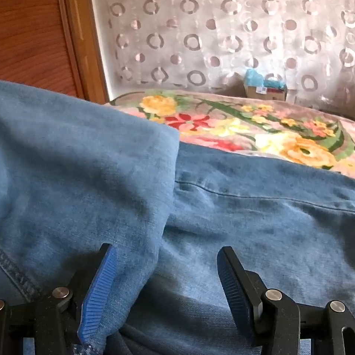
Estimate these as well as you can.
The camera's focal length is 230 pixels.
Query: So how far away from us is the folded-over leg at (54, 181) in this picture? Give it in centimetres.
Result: The depth is 14.8 cm.
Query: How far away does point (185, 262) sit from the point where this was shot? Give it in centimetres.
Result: About 14.2 cm from the camera.
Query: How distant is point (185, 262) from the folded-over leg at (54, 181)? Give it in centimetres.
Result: Estimated: 10.8 cm.
